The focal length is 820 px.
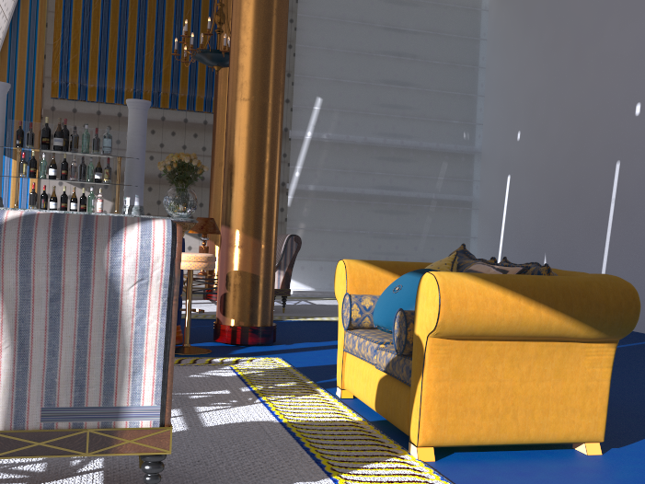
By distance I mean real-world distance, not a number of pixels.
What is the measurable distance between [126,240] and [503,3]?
41.0ft

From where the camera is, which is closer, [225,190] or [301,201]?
[225,190]

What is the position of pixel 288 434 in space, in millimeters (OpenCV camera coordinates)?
(-160, 918, 3911)

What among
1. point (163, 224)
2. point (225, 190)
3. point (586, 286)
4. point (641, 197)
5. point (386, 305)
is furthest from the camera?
point (641, 197)

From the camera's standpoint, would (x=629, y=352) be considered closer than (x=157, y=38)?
Yes

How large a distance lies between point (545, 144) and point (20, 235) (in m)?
10.7

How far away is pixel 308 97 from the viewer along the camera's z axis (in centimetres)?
1348

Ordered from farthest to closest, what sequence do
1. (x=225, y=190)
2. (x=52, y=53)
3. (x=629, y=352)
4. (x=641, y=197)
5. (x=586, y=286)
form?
1. (x=52, y=53)
2. (x=641, y=197)
3. (x=629, y=352)
4. (x=225, y=190)
5. (x=586, y=286)

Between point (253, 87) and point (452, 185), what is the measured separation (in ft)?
25.2

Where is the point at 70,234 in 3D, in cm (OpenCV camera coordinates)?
(-74, -2, 246)

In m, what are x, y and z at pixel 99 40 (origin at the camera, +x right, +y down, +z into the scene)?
(-3.39, -3.08, 12.64)

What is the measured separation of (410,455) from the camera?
3.61m

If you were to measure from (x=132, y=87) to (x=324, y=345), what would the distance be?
7.03 m

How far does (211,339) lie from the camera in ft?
24.2

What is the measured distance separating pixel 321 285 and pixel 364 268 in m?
8.67

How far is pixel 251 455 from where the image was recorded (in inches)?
139

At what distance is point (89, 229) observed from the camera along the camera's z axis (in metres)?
2.48

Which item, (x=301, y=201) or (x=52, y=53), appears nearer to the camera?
(x=52, y=53)

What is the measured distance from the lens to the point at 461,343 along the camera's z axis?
3.54 metres

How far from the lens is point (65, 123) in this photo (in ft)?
24.8

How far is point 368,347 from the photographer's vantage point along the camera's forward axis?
4.34 m

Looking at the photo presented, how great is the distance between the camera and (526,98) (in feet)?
42.0

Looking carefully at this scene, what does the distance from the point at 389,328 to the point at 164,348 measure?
71.4 inches
